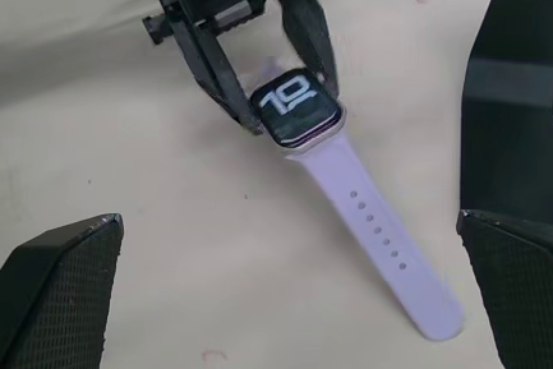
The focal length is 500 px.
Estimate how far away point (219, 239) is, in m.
0.26
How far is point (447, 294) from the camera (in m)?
0.23
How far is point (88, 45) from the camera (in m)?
0.36
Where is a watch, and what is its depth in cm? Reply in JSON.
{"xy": [300, 115], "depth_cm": 21.6}
